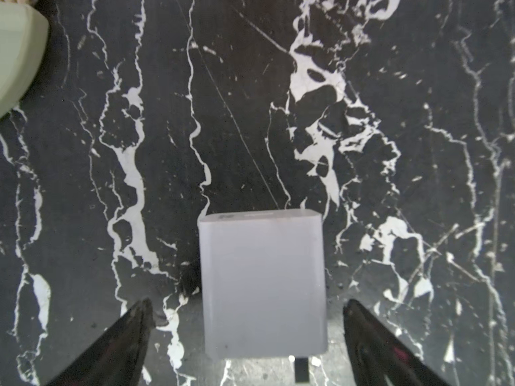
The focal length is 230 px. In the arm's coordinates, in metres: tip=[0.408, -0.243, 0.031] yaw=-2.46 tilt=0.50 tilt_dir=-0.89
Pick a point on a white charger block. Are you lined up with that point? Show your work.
White charger block: pixel (262, 284)
Where the gripper would land: (248, 312)
Error right in the image ≈ 0.005 m
Error up in the image ≈ 0.014 m
Image right, in the arm's axes = (cos(yaw), sin(yaw)) = (cos(-2.46), sin(-2.46)) = (-0.777, -0.630)
Image up, in the arm's axes = (-sin(yaw), cos(yaw)) = (0.630, -0.777)
Move = error right × image right + error up × image up = 0.005 × (-0.777, -0.630) + 0.014 × (0.630, -0.777) = (0.005, -0.014) m
Target = tip + move = (0.408, -0.243) + (0.005, -0.014) = (0.413, -0.257) m
Distance to move = √(0.005² + (-0.014)²) = 0.015 m
Lined up (within 0.02 m)? 0.015 < 0.02, so yes
